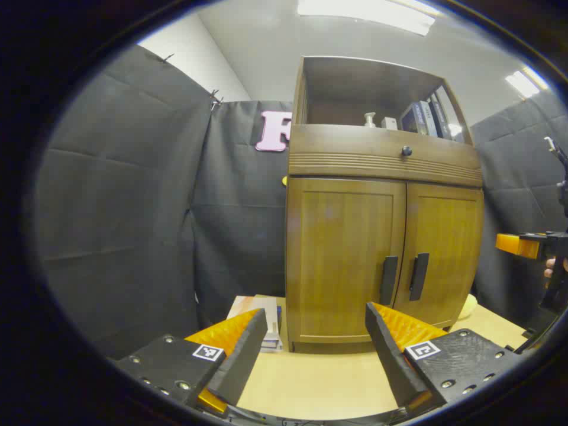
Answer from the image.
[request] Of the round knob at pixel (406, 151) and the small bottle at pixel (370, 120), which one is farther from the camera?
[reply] small bottle
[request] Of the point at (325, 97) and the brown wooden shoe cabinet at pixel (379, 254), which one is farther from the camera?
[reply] point at (325, 97)
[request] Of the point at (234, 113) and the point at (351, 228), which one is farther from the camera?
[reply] point at (234, 113)
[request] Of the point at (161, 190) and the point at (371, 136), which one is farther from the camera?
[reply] point at (161, 190)
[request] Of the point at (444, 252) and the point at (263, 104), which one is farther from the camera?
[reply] point at (263, 104)
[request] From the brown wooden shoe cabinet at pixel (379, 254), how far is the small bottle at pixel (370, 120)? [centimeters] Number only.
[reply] 58.4
